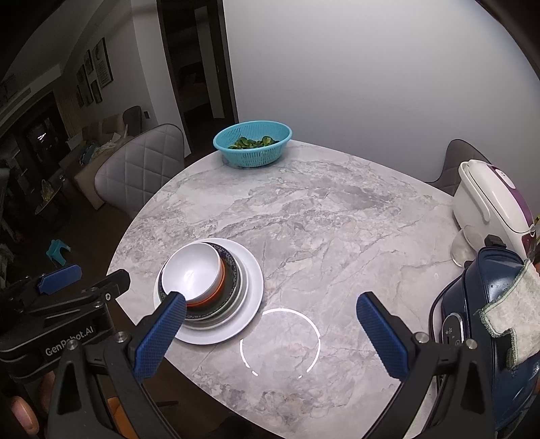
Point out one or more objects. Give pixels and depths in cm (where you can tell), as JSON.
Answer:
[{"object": "dark patterned plate", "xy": [233, 270], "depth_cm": 33.4}, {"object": "large white plate", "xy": [253, 280], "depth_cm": 36.5}, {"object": "white bowl", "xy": [191, 272], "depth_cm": 34.4}, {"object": "dark blue cooker", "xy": [479, 324]}]

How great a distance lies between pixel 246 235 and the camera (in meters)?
0.460

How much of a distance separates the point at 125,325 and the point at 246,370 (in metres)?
1.291

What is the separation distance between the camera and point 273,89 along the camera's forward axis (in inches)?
39.09

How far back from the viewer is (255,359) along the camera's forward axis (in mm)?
292

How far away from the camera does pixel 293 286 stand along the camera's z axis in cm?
37.4

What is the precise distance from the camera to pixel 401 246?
16.10 inches

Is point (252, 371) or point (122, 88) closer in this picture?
point (252, 371)

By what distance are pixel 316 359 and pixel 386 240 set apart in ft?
0.991

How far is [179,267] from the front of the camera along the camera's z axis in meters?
0.336

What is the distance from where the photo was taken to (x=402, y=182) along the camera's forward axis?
21.97 inches

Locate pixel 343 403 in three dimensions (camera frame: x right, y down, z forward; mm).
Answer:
(113, 267, 229)

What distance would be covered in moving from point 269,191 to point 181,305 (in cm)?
47.8

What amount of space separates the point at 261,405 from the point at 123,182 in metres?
0.870

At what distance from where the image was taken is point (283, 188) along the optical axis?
0.555 m

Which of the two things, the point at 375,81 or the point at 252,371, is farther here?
the point at 375,81

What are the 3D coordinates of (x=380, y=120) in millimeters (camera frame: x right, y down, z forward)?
(552, -575, 824)

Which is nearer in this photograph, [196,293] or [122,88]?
[196,293]
